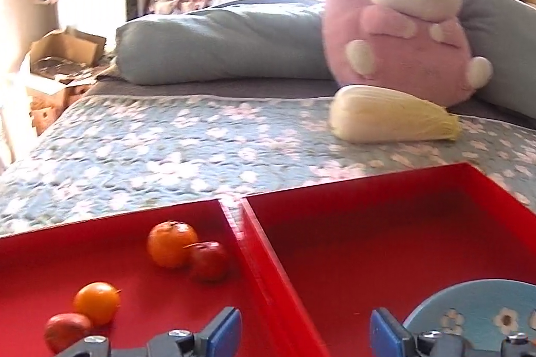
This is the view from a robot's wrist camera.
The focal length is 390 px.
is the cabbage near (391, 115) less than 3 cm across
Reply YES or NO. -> NO
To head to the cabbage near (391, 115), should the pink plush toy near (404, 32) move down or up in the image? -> down
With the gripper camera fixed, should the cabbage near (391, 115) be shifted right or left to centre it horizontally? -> left
